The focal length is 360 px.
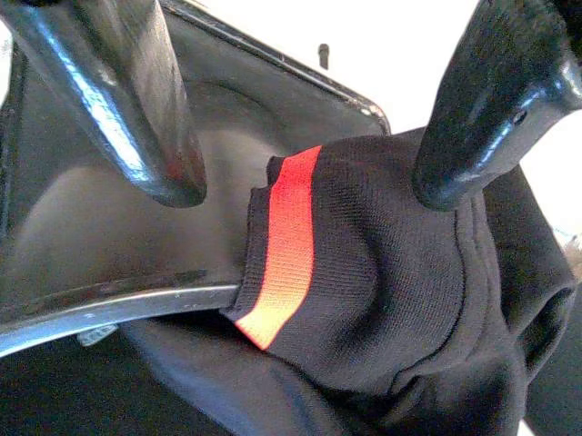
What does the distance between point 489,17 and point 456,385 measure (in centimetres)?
12.0

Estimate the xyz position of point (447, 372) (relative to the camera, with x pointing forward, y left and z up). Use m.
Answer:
(0.128, -0.057, -0.053)

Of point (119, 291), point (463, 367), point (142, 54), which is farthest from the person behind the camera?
point (463, 367)

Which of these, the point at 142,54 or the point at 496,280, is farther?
the point at 496,280

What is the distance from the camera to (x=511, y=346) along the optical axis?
5.07 inches

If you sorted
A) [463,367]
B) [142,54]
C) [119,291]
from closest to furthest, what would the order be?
[142,54], [119,291], [463,367]

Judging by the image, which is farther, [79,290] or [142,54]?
[79,290]

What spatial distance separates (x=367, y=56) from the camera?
2.487 ft

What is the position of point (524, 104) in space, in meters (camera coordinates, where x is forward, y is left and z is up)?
(0.060, -0.039, 0.020)

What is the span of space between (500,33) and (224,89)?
31.3cm

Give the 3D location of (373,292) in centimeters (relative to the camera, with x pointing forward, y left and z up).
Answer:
(10.7, -2.5, -2.0)

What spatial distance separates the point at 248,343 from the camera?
0.119m

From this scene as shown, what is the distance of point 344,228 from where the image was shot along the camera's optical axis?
10.9 cm

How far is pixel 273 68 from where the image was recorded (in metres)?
0.361

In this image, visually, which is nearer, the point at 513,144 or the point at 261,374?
the point at 513,144

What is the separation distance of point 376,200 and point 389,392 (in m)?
0.071

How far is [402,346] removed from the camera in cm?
10.6

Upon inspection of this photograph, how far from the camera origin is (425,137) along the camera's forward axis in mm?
93

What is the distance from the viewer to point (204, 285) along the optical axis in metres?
0.095

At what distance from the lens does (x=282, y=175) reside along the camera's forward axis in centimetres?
11.9

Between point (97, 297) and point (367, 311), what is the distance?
7.4 centimetres

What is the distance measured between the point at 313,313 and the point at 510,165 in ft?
0.206

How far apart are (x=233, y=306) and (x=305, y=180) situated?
0.148ft
